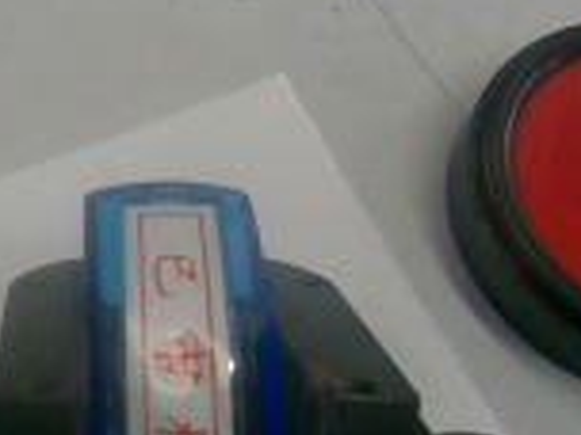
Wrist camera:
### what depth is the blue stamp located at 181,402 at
8.5 centimeters

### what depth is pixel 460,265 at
15.6 centimeters

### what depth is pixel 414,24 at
17.9 centimeters

